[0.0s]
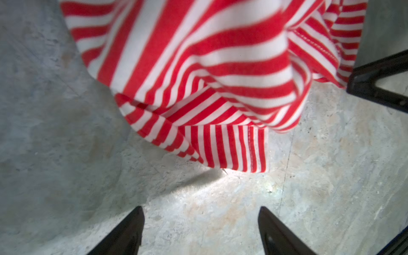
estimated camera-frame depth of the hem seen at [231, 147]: 11.3 cm
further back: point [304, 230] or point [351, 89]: Point [304, 230]
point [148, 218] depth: 10.9 cm
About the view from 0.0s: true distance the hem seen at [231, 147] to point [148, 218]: 8.1 cm
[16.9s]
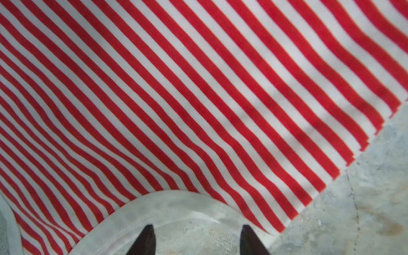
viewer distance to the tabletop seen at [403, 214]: 12.5 cm
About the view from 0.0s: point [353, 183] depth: 18.1 cm
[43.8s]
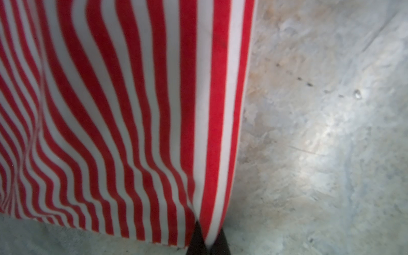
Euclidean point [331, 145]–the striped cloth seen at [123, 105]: 9.2 cm
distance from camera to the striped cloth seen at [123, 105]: 7.6 cm
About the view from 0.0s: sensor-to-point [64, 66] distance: 7.9 cm
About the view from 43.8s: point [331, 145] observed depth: 7.3 cm
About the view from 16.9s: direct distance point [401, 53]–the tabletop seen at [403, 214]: 8.5 cm
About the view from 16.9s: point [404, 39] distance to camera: 9.8 cm
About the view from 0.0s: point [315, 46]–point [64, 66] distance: 15.3 cm
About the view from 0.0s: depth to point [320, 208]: 17.1 cm
